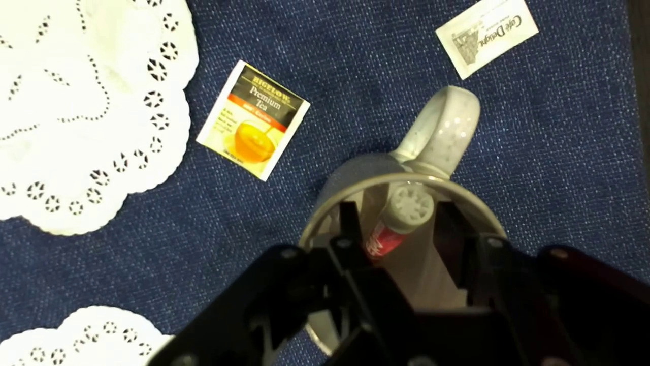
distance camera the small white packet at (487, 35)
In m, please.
0.245
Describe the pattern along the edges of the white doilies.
The edges are scalloped, with lacy cut-out shapes running along them.
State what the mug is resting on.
dark blue cloth
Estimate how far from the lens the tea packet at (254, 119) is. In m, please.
0.257
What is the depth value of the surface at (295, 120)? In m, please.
0.257
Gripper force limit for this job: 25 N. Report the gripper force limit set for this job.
25 N
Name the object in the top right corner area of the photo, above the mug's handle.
a small white packet
